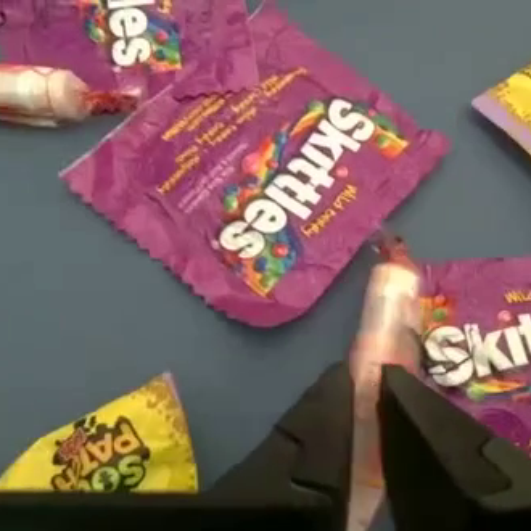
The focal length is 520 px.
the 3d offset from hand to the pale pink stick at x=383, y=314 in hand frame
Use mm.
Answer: right 5, up 7, forward 19
